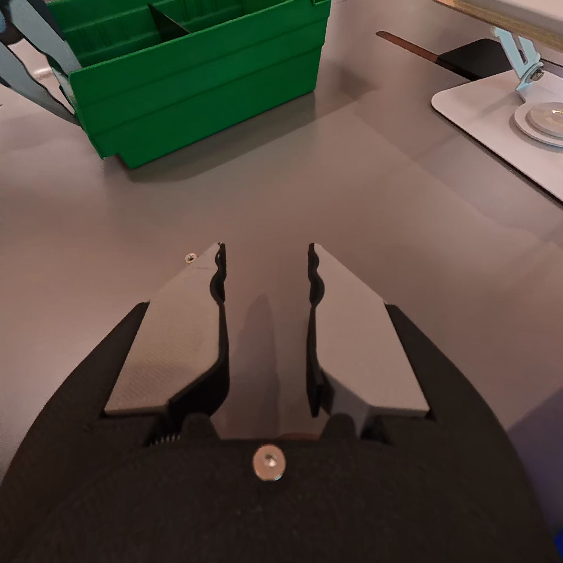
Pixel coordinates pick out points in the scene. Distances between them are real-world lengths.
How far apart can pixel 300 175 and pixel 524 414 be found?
10.09 inches

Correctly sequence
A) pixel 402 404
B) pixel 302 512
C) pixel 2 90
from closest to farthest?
pixel 302 512 → pixel 402 404 → pixel 2 90

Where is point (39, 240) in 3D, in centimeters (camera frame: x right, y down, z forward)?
(-23.5, -4.1, 25.6)

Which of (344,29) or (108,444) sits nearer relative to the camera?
(108,444)

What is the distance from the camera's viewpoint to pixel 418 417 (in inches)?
2.53

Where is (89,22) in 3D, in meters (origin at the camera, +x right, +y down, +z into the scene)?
(-0.241, -0.326, 0.325)

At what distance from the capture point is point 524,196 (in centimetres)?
26.4

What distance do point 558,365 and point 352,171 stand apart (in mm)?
222

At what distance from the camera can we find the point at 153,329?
82 mm

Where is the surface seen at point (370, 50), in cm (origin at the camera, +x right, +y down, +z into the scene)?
(13.5, -35.5, 42.0)

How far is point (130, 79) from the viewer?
0.232 metres

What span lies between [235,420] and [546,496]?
17.3 centimetres

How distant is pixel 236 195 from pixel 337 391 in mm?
245

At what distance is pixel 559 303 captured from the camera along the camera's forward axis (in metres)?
0.212

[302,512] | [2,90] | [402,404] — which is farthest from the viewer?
[2,90]

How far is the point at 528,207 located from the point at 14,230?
0.489m

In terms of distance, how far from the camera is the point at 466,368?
0.192 metres

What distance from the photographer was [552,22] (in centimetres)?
18.8

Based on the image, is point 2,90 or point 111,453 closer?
point 111,453

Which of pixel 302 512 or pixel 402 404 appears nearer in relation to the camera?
pixel 302 512

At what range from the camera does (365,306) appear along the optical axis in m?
0.094

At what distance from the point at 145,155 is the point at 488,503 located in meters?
0.357

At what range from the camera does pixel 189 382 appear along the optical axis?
0.067m
